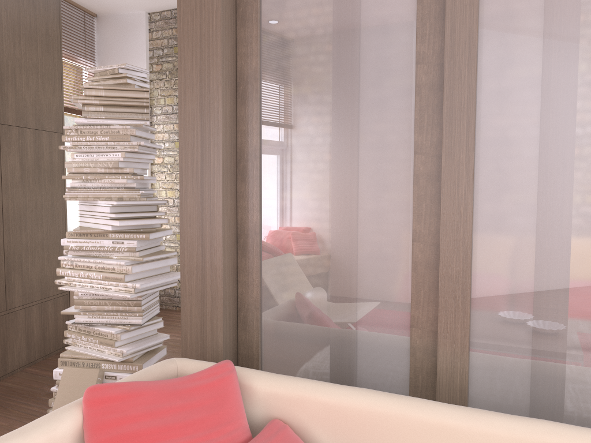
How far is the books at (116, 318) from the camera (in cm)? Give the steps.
Endpoints: (74, 321), (159, 311)
Physical size ≈ 51.6 cm
Size in the image = sqrt((159 - 74)^2 + (321 - 311)^2) = 86 px
Focal length ≈ 510 px
Distance = focal length * physical size / size in the image = 510 * 51.6 / 86 = 306.0 cm
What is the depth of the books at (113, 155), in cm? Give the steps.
Endpoints: (71, 156), (153, 155)
Physical size ≈ 48.9 cm
Size in the image = sqrt((153 - 71)^2 + (156 - 155)^2) = 82 px
Distance = focal length * physical size / size in the image = 510 * 48.9 / 82 = 304.1 cm
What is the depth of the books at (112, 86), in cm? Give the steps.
Endpoints: (83, 85), (149, 88)
Physical size ≈ 39.1 cm
Size in the image = sqrt((149 - 83)^2 + (88 - 85)^2) = 66 px
Distance = focal length * physical size / size in the image = 510 * 39.1 / 66 = 302.1 cm
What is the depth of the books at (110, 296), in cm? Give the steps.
Endpoints: (74, 293), (147, 295)
Physical size ≈ 43.9 cm
Size in the image = sqrt((147 - 74)^2 + (295 - 293)^2) = 73 px
Distance = focal length * physical size / size in the image = 510 * 43.9 / 73 = 306.7 cm
